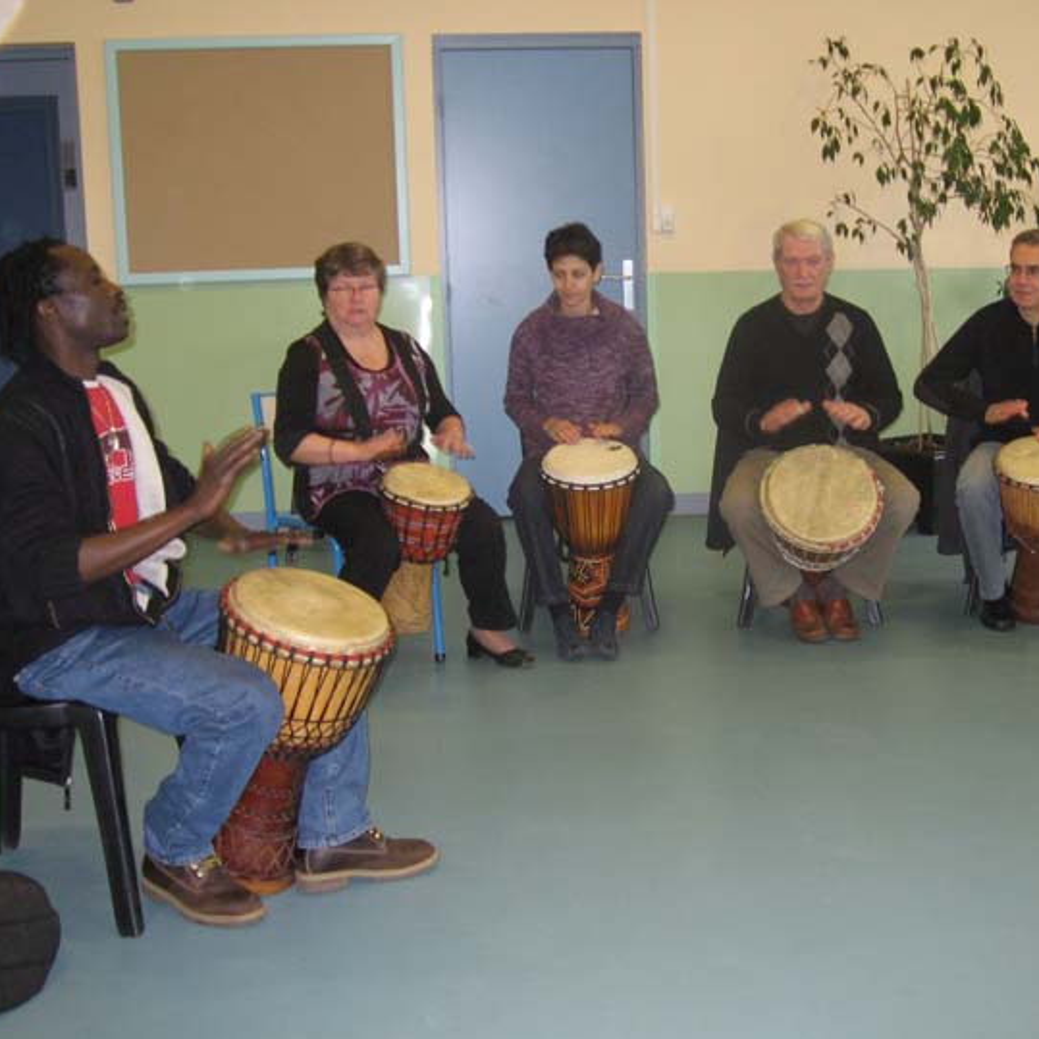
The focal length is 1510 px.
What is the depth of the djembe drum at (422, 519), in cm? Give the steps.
Endpoints: (428, 461), (428, 565)
Actual size ≈ 27.0 cm
Size in the image = 565 − 461 = 104 px
Depth = focal length × actual size ÷ size in the image = 1510 × 27.0 ÷ 104 = 392.0 cm
